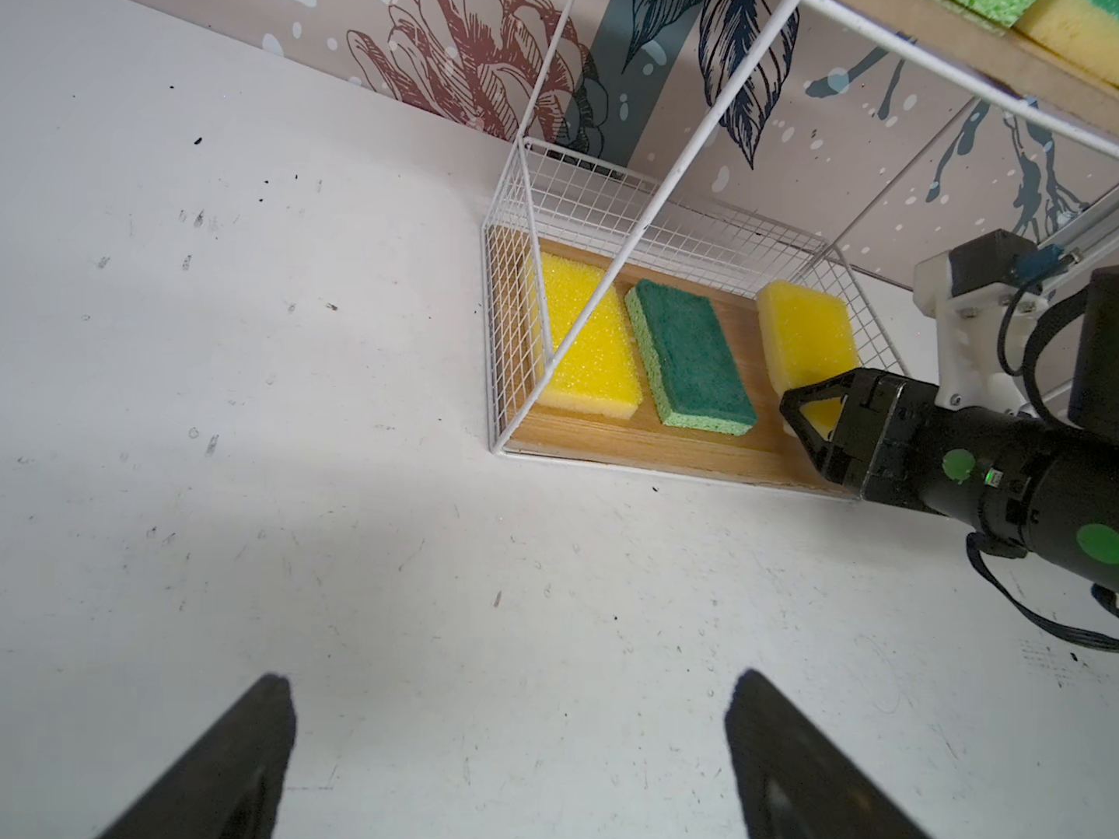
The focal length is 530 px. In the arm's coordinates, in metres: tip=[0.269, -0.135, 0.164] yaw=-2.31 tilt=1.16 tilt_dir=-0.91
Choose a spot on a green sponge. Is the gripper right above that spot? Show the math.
Green sponge: at (699, 392)
Spot straight below the gripper: (361, 773)
Gap right in the picture ≈ 0.194 m
Gap up in the picture ≈ 0.205 m
Picture right, in the arm's axes = (cos(yaw), sin(yaw)) = (cos(-2.31), sin(-2.31)) = (-0.674, -0.739)
Picture up, in the arm's axes = (-sin(yaw), cos(yaw)) = (0.739, -0.674)
Move = gap right · picture right + gap up · picture up = 0.194 · (-0.674, -0.739) + 0.205 · (0.739, -0.674) = (0.021, -0.282) m
Goal = tip + move = (0.269, -0.135) + (0.021, -0.282) = (0.290, -0.417) m
Length of the move = √(0.021² + (-0.282)²) = 0.283 m
Lined up (within 0.02 m)? 0.283 ≥ 0.02, so no
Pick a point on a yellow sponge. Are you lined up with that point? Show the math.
Yellow sponge: at (802, 317)
Spot straight below the gripper: (361, 773)
Gap right in the picture ≈ 0.280 m
Gap up in the picture ≈ 0.270 m
Picture right, in the arm's axes = (cos(yaw), sin(yaw)) = (cos(-2.31), sin(-2.31)) = (-0.674, -0.739)
Picture up, in the arm's axes = (-sin(yaw), cos(yaw)) = (0.739, -0.674)
Move = gap right · picture right + gap up · picture up = 0.280 · (-0.674, -0.739) + 0.270 · (0.739, -0.674) = (0.011, -0.389) m
Goal = tip + move = (0.269, -0.135) + (0.011, -0.389) = (0.280, -0.524) m
Length of the move = √(0.011² + (-0.389)²) = 0.389 m
Lined up (within 0.02 m)? 0.389 ≥ 0.02, so no
